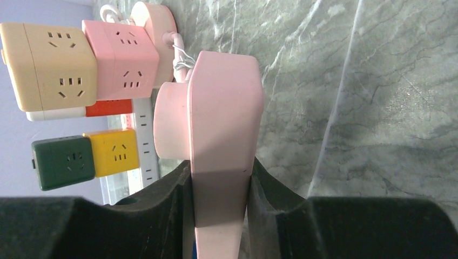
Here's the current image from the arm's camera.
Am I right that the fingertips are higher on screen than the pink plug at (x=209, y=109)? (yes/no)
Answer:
no
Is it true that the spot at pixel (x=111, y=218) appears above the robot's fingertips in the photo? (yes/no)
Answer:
no
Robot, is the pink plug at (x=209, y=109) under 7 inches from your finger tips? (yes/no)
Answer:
yes
